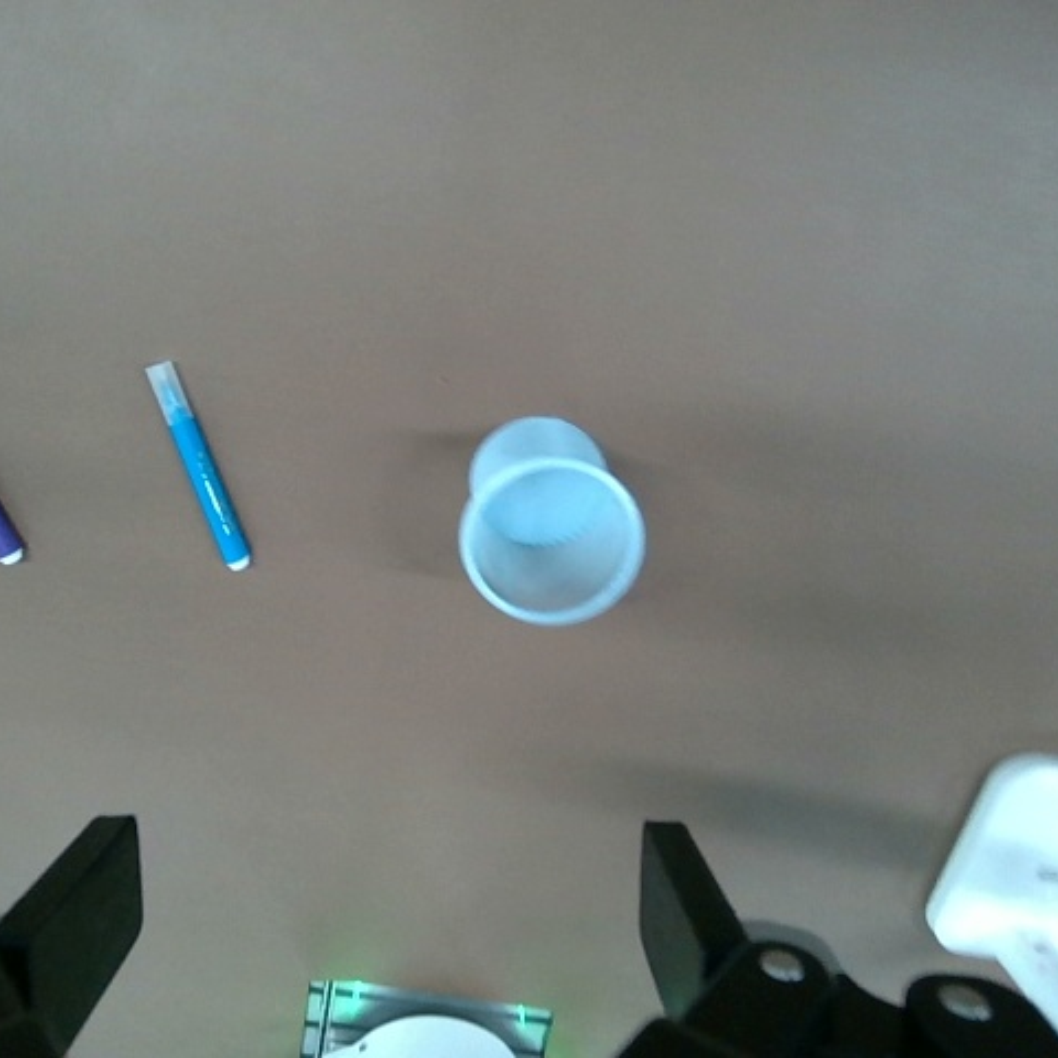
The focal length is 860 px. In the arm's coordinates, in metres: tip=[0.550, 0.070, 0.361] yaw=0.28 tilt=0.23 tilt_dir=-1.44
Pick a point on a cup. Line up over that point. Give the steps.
Cup: at (552, 527)
Going straight down, the gripper lands at: (452, 426)
Gap right in the picture ≈ 0.060 m
Gap up in the picture ≈ -0.062 m
Picture right, in the arm's axes = (cos(yaw), sin(yaw)) = (cos(0.28), sin(0.28)) = (0.961, 0.276)
Picture up, in the arm's axes = (-sin(yaw), cos(yaw)) = (-0.276, 0.961)
Move = gap right × picture right + gap up × picture up = 0.060 × (0.961, 0.276) + (-0.062) × (-0.276, 0.961) = (0.075, -0.043) m
Target = tip + move = (0.550, 0.070) + (0.075, -0.043) = (0.625, 0.027) m
Length of the move = √(0.075² + (-0.043)²) = 0.086 m
Lined up before moving (within 0.02 m)? 0.086 ≥ 0.02, so no
